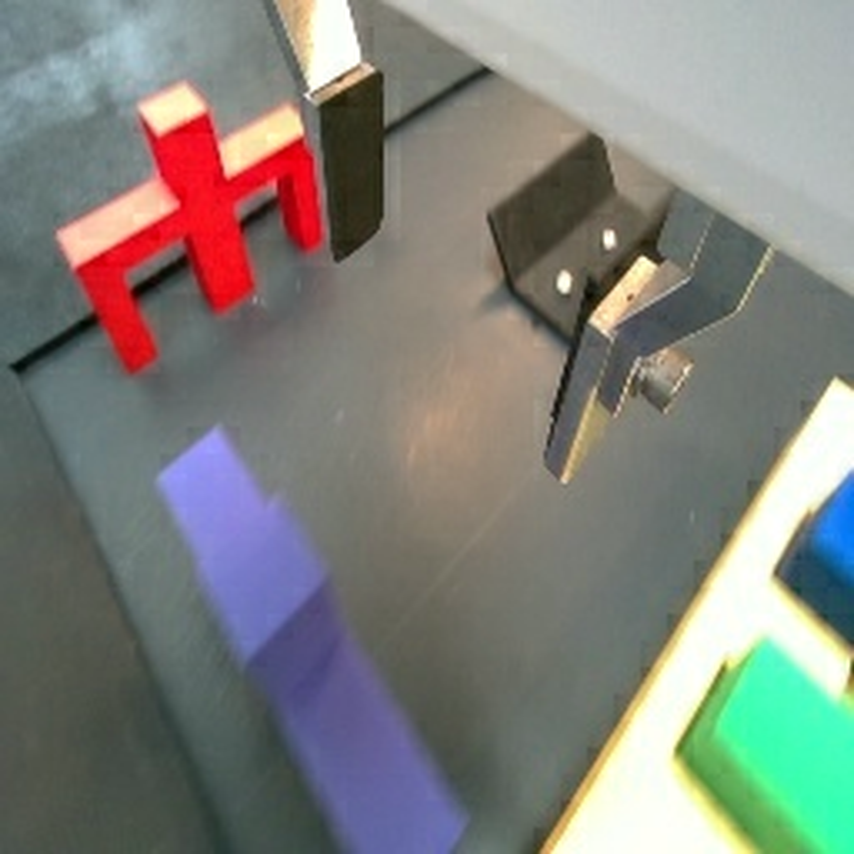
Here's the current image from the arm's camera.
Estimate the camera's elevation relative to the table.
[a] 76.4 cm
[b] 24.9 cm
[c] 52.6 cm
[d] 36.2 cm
[b] 24.9 cm
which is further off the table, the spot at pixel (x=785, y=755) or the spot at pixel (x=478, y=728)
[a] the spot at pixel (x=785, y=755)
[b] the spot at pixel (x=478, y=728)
[a] the spot at pixel (x=785, y=755)
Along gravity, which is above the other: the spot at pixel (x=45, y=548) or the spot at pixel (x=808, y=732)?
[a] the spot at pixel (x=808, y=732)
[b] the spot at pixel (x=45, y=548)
[a] the spot at pixel (x=808, y=732)
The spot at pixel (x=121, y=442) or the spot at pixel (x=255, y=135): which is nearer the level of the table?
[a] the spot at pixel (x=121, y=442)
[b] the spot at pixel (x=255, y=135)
[a] the spot at pixel (x=121, y=442)
